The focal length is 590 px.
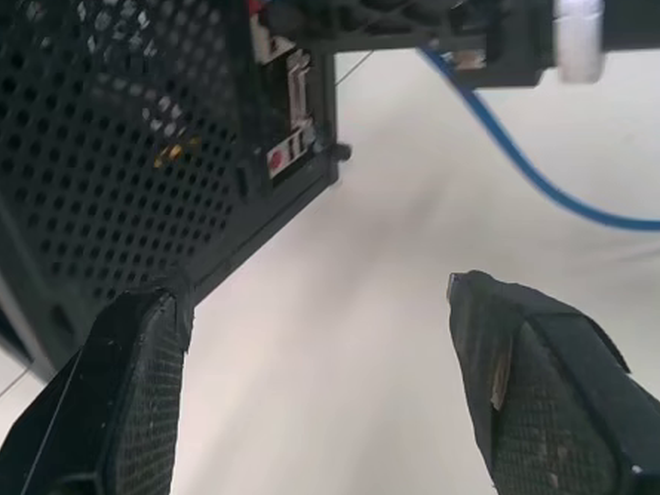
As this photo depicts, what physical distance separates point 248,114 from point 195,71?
39 millimetres

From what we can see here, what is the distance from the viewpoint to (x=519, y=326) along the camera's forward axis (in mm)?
78

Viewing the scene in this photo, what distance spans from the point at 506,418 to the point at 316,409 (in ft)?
0.51

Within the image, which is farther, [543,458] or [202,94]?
[202,94]

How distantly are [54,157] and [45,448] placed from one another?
148 millimetres

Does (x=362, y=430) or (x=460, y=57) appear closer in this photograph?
(x=460, y=57)

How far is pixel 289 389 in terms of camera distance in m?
0.24

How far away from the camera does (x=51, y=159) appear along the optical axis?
0.18 m

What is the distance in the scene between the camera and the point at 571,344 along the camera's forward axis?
2.87 inches

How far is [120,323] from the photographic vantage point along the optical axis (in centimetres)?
7.6

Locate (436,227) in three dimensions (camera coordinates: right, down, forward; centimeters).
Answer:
(5.3, -1.0, 30.3)

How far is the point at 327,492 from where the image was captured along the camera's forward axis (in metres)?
0.20

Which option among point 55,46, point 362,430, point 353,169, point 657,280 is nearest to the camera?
point 55,46

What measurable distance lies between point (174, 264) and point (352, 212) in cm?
10.8

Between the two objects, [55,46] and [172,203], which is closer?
[55,46]

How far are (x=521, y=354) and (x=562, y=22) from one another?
4.94 inches

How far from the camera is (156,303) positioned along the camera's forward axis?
8.1 centimetres

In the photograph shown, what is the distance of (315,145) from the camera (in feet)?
1.01

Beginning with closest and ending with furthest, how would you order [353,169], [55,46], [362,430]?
[55,46] < [362,430] < [353,169]

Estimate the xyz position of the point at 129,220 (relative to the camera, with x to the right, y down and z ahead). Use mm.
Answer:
(-77, -11, 219)

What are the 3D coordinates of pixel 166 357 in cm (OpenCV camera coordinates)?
(-2.3, 1.6, 8.2)

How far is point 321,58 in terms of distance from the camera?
0.28 m

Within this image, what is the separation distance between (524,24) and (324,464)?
0.16 metres
